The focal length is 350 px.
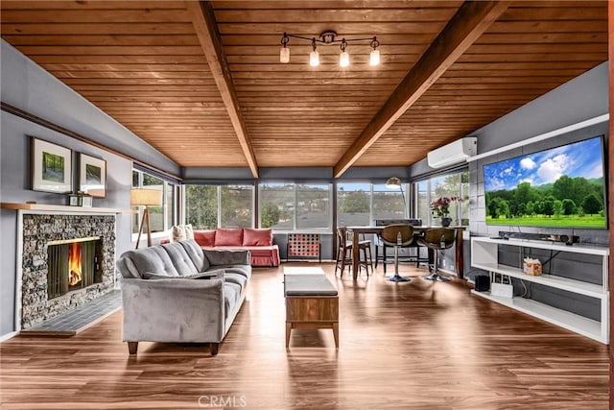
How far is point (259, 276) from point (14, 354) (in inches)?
155

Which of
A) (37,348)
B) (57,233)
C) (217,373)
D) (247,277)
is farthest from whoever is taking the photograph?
(247,277)

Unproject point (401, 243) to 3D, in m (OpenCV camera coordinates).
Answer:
(1.58, 0.64, 5.92)

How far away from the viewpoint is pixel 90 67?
3.55 m

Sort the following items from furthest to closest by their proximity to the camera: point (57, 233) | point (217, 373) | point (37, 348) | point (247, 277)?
1. point (247, 277)
2. point (57, 233)
3. point (37, 348)
4. point (217, 373)

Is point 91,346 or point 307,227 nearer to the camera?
point 91,346

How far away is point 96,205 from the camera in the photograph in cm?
468

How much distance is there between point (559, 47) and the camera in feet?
10.1

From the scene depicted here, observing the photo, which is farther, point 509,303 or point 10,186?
point 509,303

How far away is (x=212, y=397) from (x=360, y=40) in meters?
2.96

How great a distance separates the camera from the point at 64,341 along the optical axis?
310cm

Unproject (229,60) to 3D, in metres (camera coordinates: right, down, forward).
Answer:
(-0.75, -1.39, 3.41)

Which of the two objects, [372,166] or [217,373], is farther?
[372,166]

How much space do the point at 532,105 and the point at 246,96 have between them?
3454 mm

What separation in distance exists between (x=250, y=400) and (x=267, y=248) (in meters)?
5.54

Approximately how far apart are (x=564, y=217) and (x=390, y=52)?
7.99ft

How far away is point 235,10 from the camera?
2.66m

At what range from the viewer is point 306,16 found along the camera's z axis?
275 cm

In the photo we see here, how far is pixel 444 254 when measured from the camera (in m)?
6.95

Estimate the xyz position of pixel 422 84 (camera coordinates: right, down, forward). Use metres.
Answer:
(1.10, -1.15, 3.36)

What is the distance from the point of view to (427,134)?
5969 millimetres

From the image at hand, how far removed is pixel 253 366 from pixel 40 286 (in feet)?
8.09

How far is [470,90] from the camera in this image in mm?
4098
